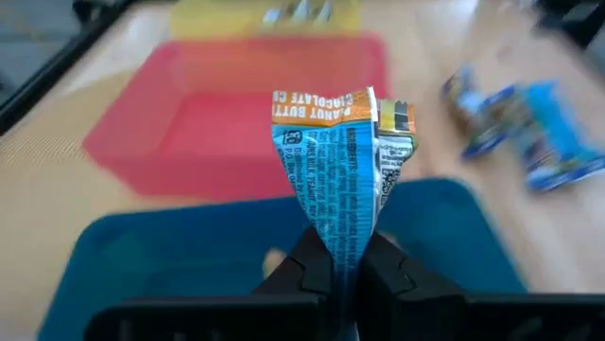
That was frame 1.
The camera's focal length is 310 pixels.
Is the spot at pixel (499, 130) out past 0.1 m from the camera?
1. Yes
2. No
1

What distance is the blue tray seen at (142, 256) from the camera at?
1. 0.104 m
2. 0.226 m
2

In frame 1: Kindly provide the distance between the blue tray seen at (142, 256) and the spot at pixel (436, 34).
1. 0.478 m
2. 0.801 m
1

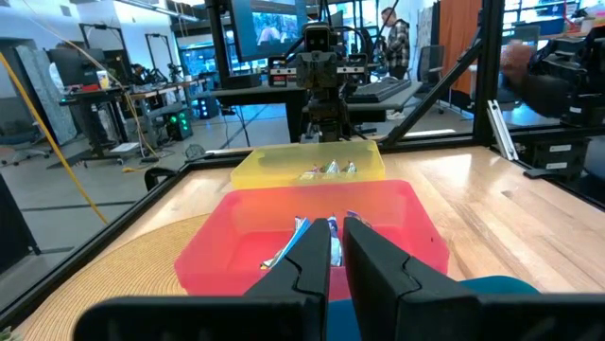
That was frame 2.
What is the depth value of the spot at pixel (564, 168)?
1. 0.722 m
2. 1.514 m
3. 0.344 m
1

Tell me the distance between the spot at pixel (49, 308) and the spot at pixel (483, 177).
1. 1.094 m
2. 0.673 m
2

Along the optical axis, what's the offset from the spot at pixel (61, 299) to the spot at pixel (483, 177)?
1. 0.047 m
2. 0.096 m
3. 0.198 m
3

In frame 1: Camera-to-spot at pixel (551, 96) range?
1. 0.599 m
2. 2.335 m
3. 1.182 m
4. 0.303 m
4

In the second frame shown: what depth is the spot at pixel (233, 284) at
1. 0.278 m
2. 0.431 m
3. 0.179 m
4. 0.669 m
1

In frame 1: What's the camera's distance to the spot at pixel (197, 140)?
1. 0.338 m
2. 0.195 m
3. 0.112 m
1

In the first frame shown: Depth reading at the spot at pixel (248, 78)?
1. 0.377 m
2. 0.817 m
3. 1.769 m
1

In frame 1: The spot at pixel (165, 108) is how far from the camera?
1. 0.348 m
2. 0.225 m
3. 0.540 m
1

